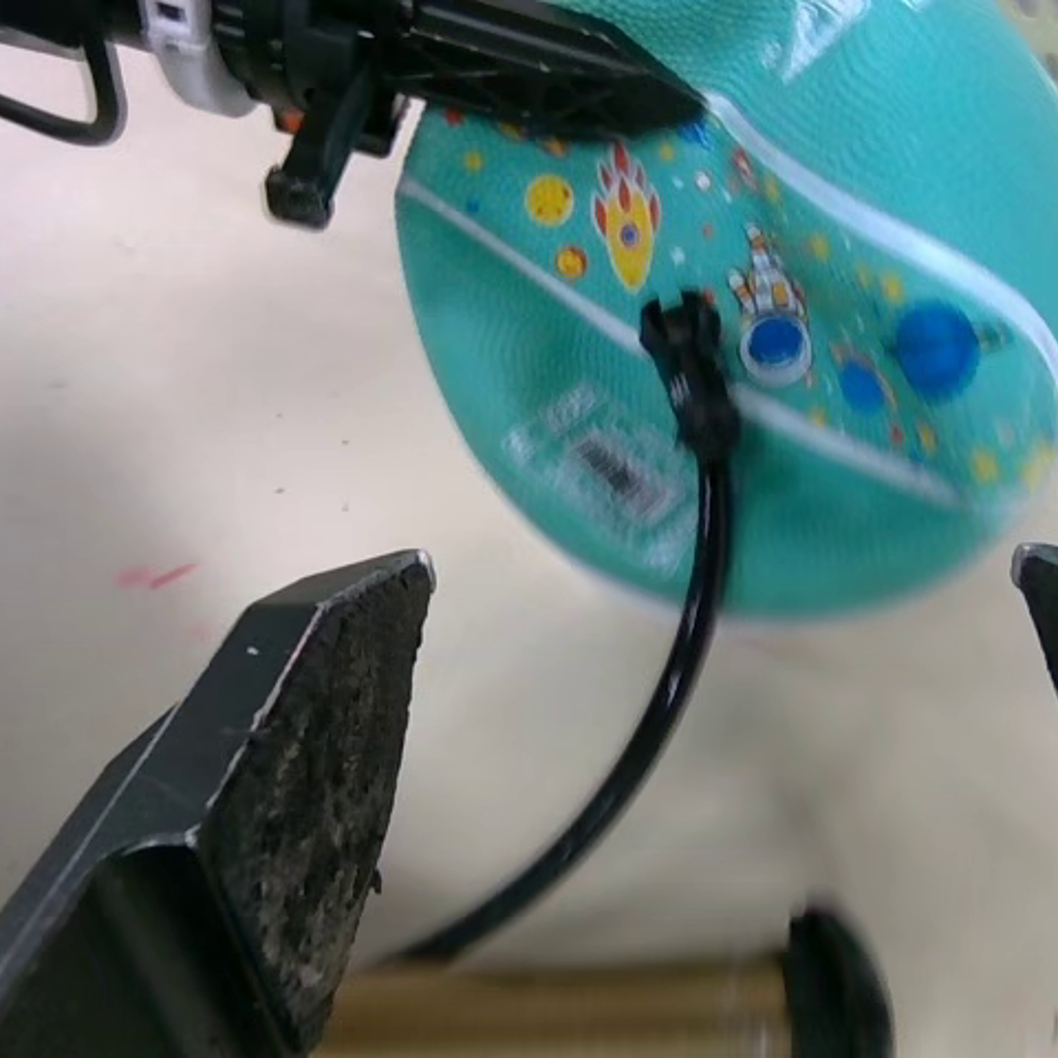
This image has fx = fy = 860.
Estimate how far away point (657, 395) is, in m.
0.201
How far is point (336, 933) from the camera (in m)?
0.072
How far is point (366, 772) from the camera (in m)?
0.080
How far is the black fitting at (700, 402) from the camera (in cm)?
19.8
